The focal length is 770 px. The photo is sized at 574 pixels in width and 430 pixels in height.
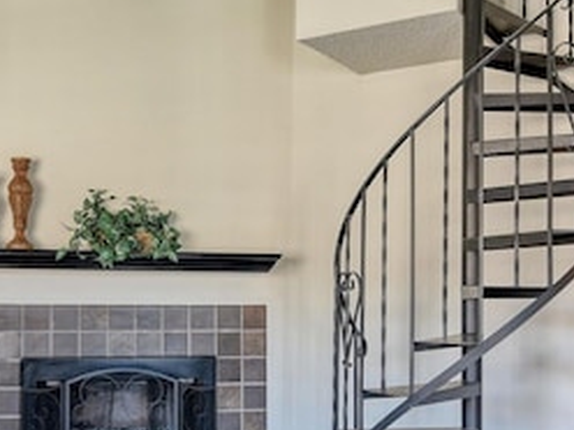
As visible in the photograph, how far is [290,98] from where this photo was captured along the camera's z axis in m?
4.78

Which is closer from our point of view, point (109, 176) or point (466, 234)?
point (466, 234)

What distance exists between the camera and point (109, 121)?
4451 millimetres

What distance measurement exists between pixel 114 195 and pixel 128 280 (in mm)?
499

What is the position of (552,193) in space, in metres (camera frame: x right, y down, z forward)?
(1.04, -0.08, 3.13)

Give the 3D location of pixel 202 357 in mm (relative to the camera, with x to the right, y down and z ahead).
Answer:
(-503, 844, 4466)

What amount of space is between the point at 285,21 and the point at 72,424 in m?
2.71

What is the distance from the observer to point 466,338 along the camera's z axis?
3.35 metres

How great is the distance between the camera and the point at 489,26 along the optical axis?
3.76 meters

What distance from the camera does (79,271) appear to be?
169 inches

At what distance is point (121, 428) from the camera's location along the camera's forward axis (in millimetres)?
4329

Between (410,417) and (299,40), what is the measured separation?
6.97 ft

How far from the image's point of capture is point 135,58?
4530mm

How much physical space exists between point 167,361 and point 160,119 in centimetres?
142

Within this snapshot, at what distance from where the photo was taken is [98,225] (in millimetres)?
4120

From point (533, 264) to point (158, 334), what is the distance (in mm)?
2078

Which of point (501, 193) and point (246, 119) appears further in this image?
point (246, 119)

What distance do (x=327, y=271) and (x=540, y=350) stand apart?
4.24 ft

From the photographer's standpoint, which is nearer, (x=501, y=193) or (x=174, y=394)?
(x=501, y=193)

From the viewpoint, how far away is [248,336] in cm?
458

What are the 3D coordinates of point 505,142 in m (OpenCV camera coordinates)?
(0.93, -0.30, 3.38)
